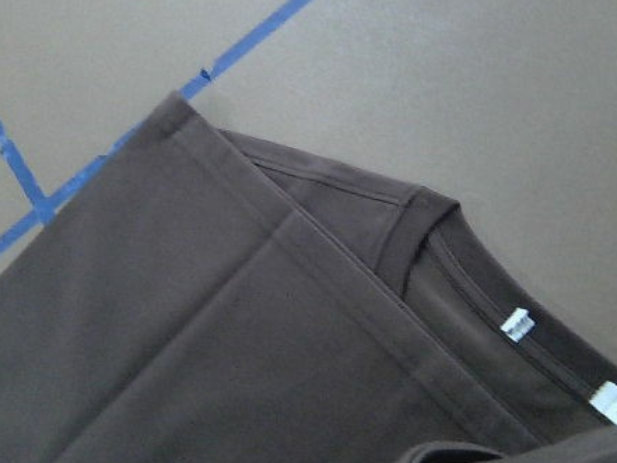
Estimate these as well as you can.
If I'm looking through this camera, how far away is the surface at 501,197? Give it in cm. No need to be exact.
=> The surface at 501,197 sits about 32 centimeters away.
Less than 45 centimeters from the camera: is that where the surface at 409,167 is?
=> Yes.
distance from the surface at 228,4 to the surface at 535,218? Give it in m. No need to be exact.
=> I get 0.22 meters.
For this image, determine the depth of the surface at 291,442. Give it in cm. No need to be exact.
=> 32 centimeters from the camera.
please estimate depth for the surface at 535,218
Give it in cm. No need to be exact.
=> The surface at 535,218 sits about 31 centimeters away.
